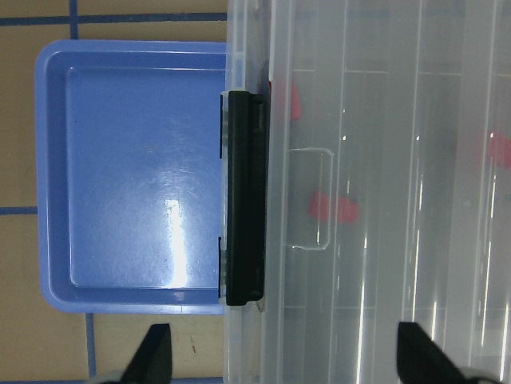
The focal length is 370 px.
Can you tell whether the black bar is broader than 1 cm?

yes

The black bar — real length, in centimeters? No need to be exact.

18

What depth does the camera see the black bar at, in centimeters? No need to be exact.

31

